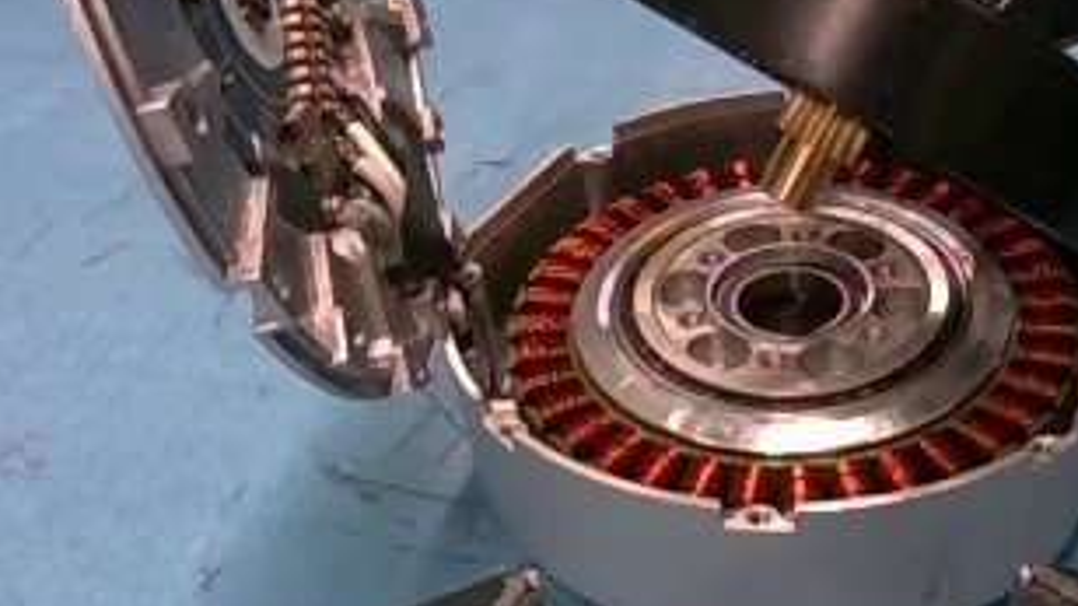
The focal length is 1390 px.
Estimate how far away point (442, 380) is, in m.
0.221
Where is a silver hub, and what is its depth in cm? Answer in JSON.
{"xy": [743, 324], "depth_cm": 18.2}
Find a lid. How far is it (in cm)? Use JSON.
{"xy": [253, 26], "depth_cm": 14.3}
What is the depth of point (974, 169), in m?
0.137
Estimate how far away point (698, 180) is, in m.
0.213
